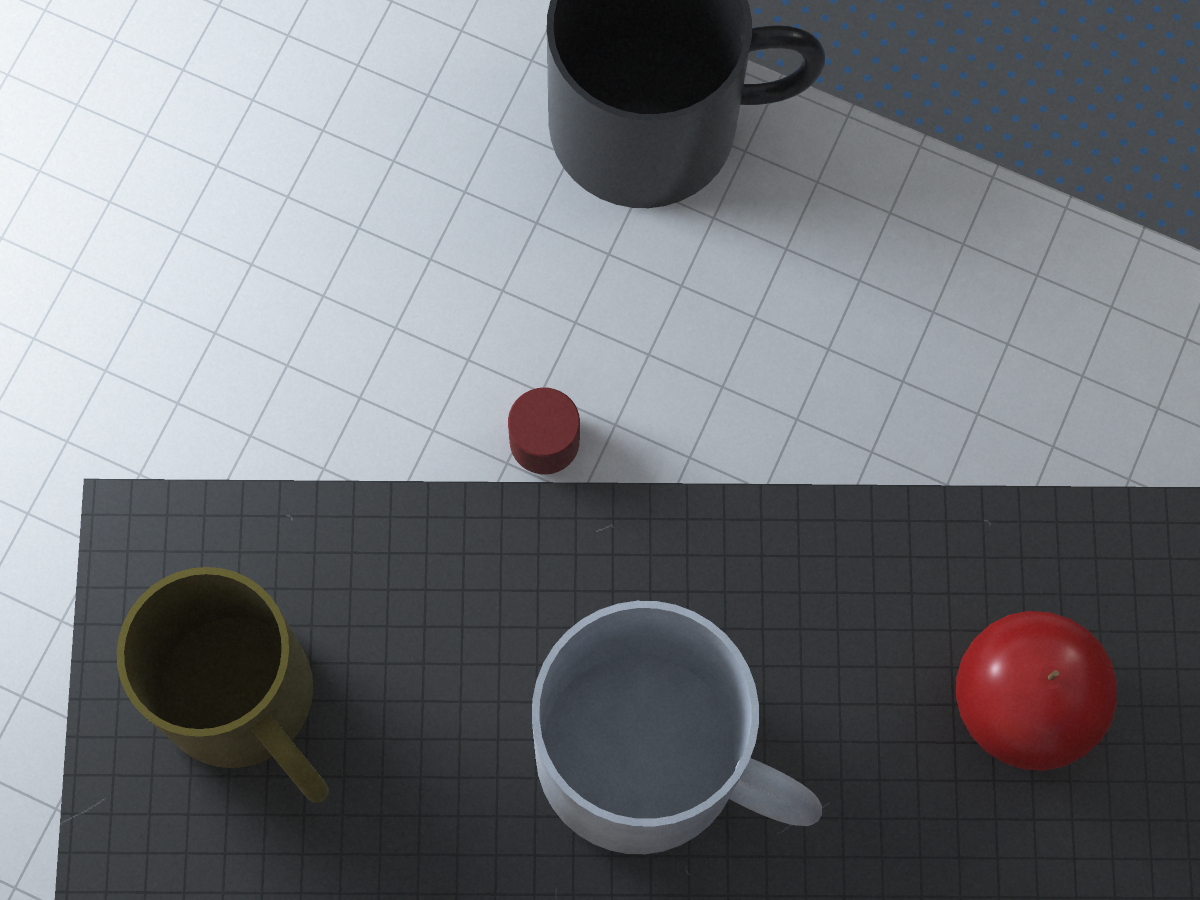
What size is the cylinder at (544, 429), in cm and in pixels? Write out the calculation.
Actual size ≈ 3.9 cm
Endpoints: (544, 388), (544, 473)
Size in pixels = 473 - 388 = 85 px
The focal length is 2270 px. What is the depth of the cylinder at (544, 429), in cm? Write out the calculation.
Distance from the camera = focal length * actual size / size in pixels = 2270 * 3.9 / 85 = 104.2 cm
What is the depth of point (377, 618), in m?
1.017
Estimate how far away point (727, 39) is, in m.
1.042
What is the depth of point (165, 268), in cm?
106.1
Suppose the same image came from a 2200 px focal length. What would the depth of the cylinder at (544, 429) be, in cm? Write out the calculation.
Distance from the camera = focal length * actual size / size in pixels = 2200 * 3.9 / 85 = 100.9 cm
